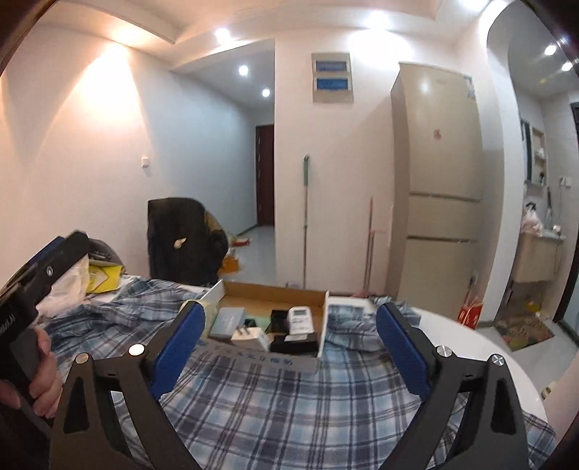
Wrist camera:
[INFO] point (x=471, y=239) distance from viewpoint: 1.03 m
[INFO] camera range to the fridge near (x=438, y=180): 1.02 m
[INFO] the display near (x=300, y=318) depth from viewpoint: 0.39 m
[INFO] the shallow cardboard box near (x=311, y=362) camera distance: 0.28 m
[INFO] measured distance the dark coat near (x=185, y=238) to the black block near (x=295, y=342): 1.43 m
[INFO] the white plug adapter near (x=250, y=334) observed depth: 0.29 m
[INFO] z offset the dark coat near (x=185, y=238) from the black block near (x=295, y=342): 1.20 m
